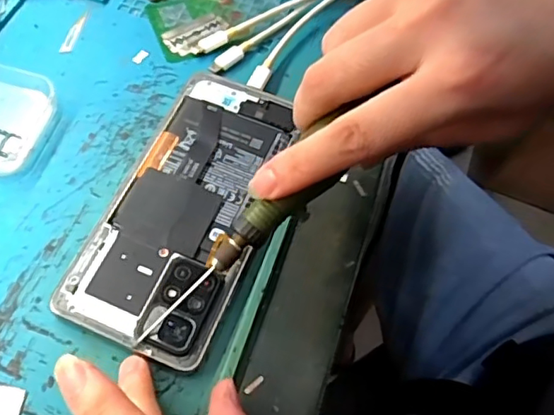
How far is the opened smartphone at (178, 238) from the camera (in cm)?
28.5
